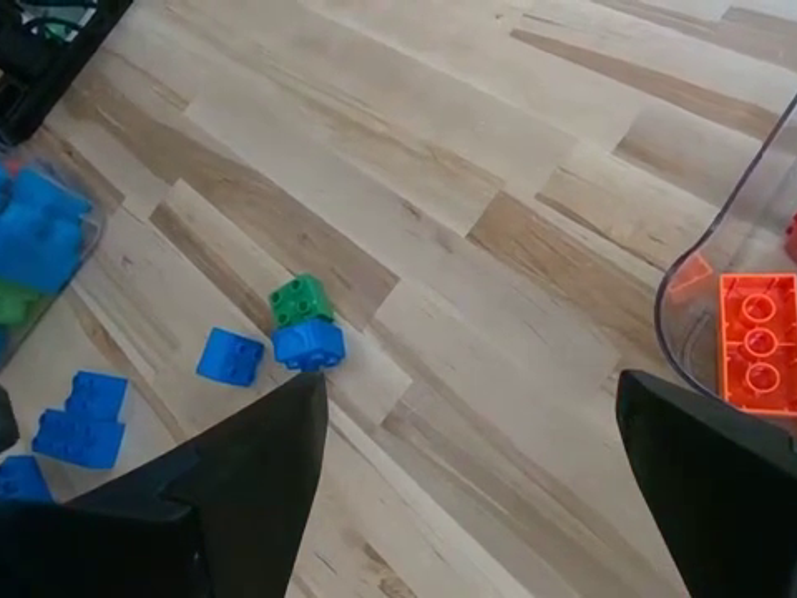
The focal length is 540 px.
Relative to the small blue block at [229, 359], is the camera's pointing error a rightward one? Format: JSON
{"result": "yes"}
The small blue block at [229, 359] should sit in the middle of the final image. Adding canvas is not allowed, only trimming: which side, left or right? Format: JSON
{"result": "right"}
